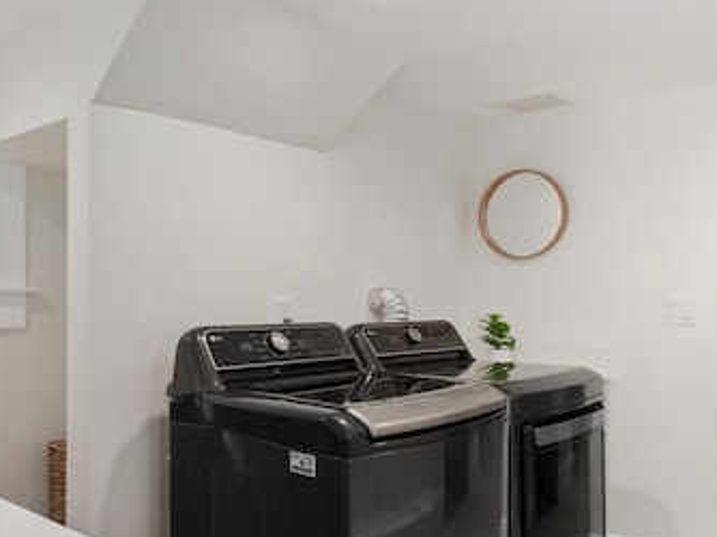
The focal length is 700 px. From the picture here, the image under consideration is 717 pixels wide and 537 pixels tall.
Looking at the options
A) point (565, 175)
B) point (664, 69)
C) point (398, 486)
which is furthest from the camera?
point (565, 175)

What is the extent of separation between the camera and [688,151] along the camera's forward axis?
112 inches

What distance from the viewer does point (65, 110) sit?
1.96m

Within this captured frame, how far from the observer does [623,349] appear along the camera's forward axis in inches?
117

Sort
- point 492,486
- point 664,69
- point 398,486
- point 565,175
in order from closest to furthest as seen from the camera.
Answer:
point 398,486
point 492,486
point 664,69
point 565,175

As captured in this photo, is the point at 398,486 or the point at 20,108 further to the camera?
the point at 20,108

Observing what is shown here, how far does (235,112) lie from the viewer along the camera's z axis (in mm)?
2213

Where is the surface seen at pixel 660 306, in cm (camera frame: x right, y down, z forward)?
(118, 16, 288)

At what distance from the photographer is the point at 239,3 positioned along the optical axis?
1912 mm

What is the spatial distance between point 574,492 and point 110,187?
5.31 ft

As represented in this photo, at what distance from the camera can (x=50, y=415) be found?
8.93 feet

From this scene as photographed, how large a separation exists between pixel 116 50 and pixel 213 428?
3.28ft

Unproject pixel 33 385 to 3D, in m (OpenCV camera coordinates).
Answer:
(-1.30, 0.47, 2.67)

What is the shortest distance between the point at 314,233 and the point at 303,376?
0.70 metres

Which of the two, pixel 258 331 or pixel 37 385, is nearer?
pixel 258 331

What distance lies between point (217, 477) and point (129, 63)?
1101 millimetres

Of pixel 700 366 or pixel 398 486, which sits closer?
pixel 398 486

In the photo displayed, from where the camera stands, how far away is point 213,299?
2169 millimetres

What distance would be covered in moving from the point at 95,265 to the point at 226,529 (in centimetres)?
78

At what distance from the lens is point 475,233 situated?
3410 mm

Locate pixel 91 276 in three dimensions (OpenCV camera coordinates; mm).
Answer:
(-724, 22, 1837)

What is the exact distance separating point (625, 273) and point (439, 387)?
54.8 inches

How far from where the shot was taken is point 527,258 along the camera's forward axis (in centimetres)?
323
